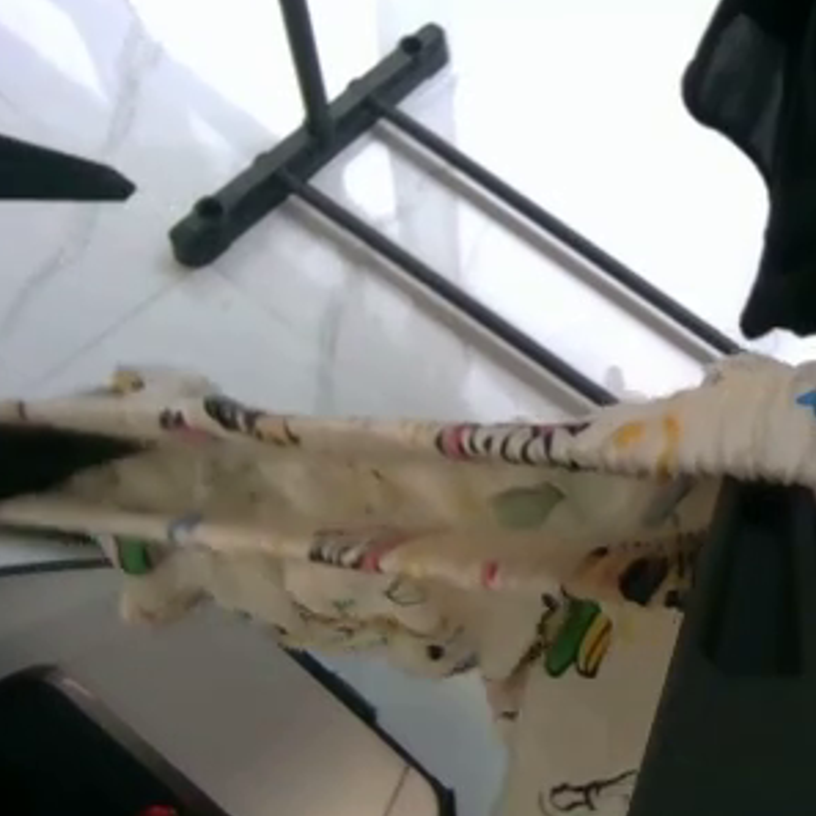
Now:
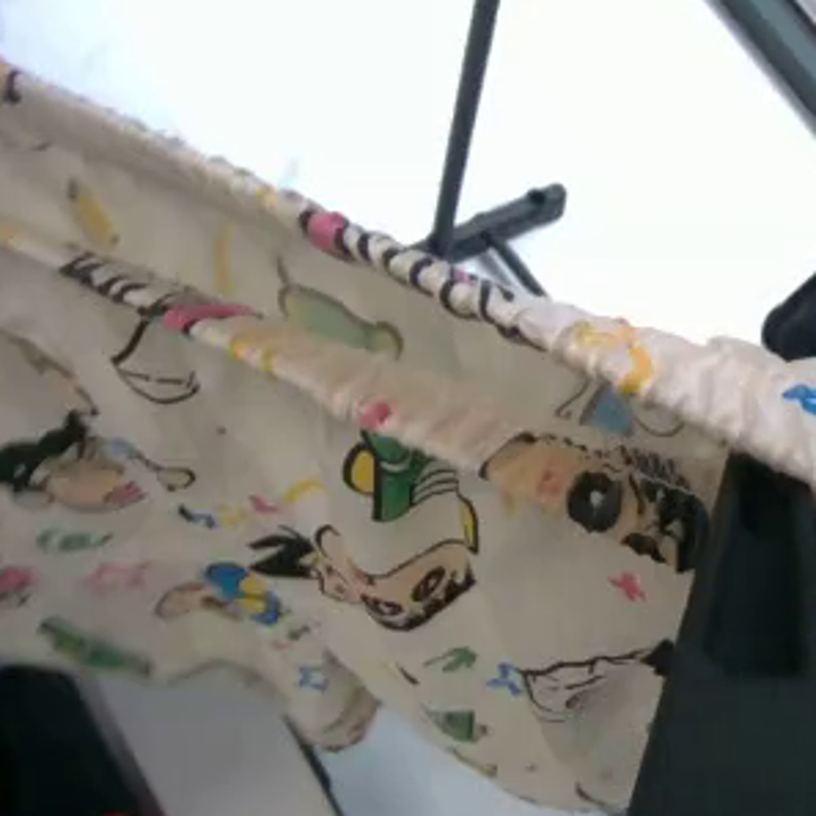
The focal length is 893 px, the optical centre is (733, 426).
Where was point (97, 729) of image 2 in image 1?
[98, 728]
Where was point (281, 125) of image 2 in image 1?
[84, 31]
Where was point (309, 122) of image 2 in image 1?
[116, 20]
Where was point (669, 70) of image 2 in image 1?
out of view
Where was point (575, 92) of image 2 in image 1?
out of view
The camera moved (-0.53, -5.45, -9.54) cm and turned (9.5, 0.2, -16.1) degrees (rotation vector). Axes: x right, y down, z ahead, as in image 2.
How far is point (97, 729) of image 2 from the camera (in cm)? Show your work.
Match in image 1: (98, 728)
Lens distortion: too large to triangulate
Estimated depth ≈ 62.4 cm
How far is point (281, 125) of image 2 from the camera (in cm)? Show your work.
Match in image 1: (84, 31)
Lens distortion: too large to triangulate
Estimated depth ≈ 100.1 cm
